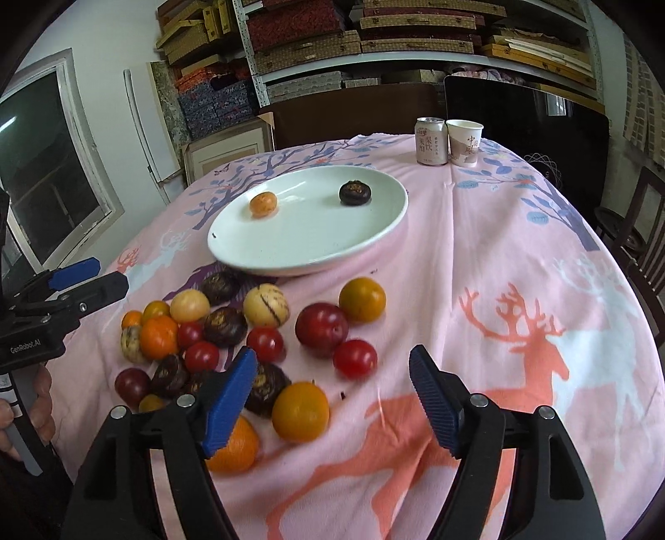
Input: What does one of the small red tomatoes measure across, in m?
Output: 0.030
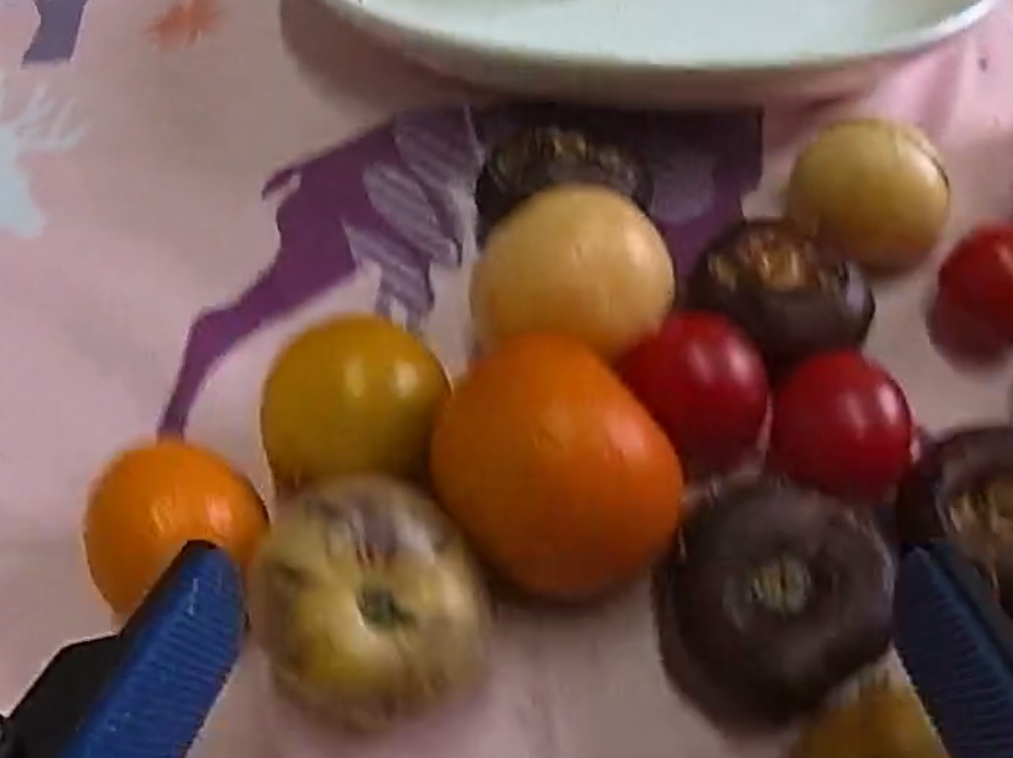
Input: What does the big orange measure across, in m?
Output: 0.036
